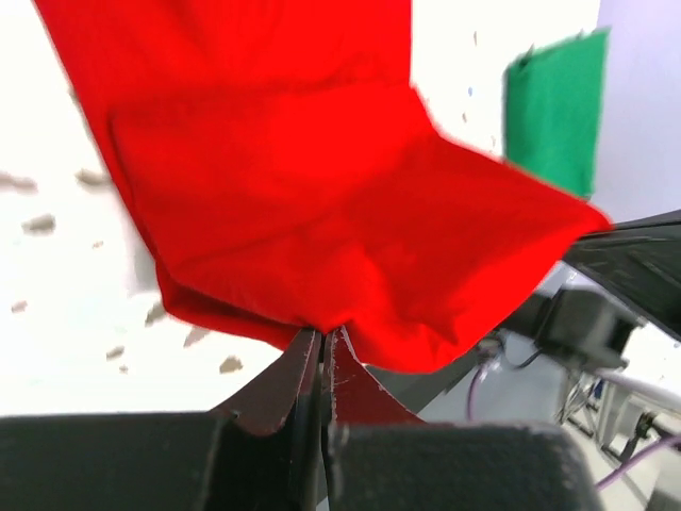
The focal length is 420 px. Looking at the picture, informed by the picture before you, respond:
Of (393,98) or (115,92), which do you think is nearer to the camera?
(115,92)

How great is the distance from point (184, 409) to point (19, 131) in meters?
0.18

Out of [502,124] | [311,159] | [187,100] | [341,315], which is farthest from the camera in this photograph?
[502,124]

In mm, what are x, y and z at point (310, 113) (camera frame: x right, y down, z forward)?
(-23, -91, 259)

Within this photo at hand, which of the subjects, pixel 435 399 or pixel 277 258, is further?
pixel 435 399

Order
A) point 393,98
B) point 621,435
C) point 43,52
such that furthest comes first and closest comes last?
point 621,435 > point 393,98 > point 43,52

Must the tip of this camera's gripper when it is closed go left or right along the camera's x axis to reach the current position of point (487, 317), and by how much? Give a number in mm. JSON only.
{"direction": "right", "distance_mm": 75}

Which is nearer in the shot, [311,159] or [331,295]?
[331,295]

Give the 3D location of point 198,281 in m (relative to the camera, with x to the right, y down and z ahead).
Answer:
(-0.071, 0.011, 0.198)

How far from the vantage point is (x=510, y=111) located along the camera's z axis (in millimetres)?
441

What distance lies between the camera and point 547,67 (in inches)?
16.85

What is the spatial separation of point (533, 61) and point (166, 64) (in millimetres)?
366

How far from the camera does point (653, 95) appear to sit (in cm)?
56.7

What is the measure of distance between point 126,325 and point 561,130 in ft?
1.63

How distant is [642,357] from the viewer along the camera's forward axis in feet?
1.38

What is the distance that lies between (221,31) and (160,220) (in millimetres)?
104

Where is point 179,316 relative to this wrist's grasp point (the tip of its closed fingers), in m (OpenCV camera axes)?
(-0.084, 0.007, 0.080)

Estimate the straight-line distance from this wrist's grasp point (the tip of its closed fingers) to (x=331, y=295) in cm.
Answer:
1.2

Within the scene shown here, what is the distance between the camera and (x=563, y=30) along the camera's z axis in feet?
1.60

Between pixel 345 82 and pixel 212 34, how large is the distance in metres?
0.10

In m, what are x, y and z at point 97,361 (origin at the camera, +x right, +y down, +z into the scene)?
(-0.137, 0.056, 0.225)

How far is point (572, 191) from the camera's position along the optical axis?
565 millimetres

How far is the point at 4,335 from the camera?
0.633 ft

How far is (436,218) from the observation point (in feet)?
0.81

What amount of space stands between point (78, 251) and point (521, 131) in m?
0.42

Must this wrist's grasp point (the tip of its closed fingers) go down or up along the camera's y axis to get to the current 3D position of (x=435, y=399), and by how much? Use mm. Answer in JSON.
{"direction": "down", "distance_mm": 146}

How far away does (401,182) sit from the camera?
0.938ft
